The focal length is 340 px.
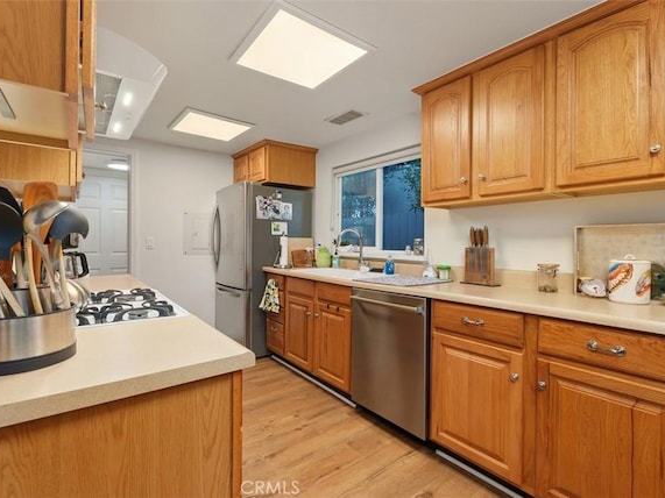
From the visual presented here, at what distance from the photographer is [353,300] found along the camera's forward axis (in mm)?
2259

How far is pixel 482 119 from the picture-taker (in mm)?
1928

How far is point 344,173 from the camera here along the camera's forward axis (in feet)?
11.5

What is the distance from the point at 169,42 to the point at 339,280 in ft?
5.64

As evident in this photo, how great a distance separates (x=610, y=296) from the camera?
1.56 metres

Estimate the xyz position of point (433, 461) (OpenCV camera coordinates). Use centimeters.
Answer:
(53, 111, 178)

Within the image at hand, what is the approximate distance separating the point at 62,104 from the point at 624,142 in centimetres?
199

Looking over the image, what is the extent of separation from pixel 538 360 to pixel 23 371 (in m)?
1.67

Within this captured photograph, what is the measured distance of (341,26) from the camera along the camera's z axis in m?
1.62

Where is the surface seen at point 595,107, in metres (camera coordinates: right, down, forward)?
(1.17, -0.63, 1.54)

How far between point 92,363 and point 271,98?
2160 mm

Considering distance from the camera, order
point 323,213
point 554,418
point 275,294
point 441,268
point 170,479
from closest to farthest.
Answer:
point 170,479
point 554,418
point 441,268
point 275,294
point 323,213

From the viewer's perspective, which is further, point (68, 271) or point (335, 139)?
point (335, 139)

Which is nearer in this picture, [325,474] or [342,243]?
[325,474]

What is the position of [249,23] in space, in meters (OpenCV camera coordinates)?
(-0.40, -1.08, 1.59)

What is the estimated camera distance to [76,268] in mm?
1508

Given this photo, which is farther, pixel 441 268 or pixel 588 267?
pixel 441 268

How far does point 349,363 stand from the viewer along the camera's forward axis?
7.68ft

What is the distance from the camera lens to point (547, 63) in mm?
1679

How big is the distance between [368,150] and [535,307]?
7.07 ft

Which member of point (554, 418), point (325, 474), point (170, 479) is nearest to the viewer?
point (170, 479)

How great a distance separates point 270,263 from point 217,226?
85 centimetres

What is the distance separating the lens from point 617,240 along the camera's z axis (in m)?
1.68
